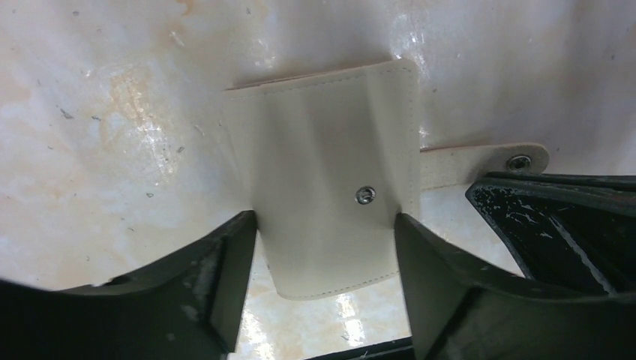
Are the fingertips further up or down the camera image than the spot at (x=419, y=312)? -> In the camera image, the fingertips appear further up.
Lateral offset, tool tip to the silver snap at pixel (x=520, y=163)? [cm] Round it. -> About 9 cm to the right, I think.
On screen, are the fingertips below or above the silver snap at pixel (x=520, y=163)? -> The fingertips appear below the silver snap at pixel (x=520, y=163) in the picture.
